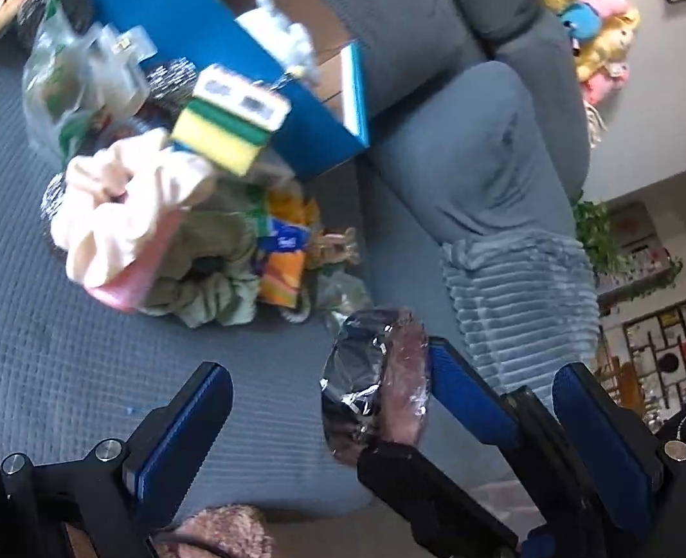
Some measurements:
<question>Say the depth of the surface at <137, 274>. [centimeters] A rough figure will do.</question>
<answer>20 cm</answer>
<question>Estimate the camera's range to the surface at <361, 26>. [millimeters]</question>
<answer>488 mm</answer>
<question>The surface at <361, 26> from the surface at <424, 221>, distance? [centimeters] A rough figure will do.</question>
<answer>46 cm</answer>
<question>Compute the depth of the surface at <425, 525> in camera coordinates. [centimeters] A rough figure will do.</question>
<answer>8 cm</answer>
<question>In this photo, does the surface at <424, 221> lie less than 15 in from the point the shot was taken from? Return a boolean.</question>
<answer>false</answer>
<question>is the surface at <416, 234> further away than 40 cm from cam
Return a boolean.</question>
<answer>true</answer>
